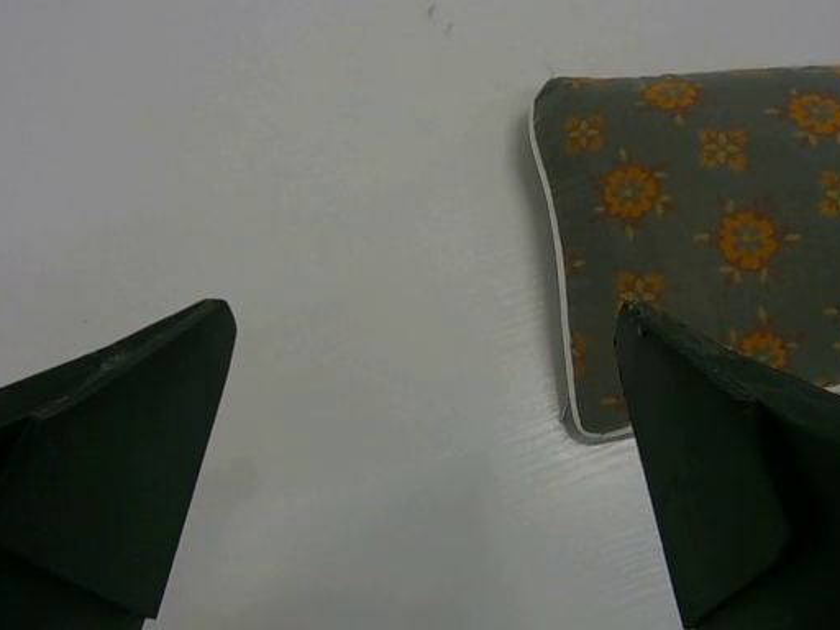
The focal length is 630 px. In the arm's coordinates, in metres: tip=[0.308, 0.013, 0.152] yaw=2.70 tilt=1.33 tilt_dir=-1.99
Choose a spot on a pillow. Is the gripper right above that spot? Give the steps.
Pillow: at (781, 207)
Where the gripper would land: (441, 421)
Error right in the image: about 0.147 m
Error up in the image: about 0.076 m
Image right, in the arm's axes = (cos(yaw), sin(yaw)) = (cos(2.70), sin(2.70)) = (-0.904, 0.427)
Image up, in the arm's axes = (-sin(yaw), cos(yaw)) = (-0.427, -0.904)
Move = error right * image right + error up * image up = 0.147 * (-0.904, 0.427) + 0.076 * (-0.427, -0.904) = (-0.165, -0.006) m
New position = tip + move = (0.308, 0.013) + (-0.165, -0.006) = (0.143, 0.007) m
Distance to move = sqrt((-0.165)^2 + (-0.006)^2) = 0.165 m
Lined up (within 0.02 m)? 0.165 >= 0.02, so no
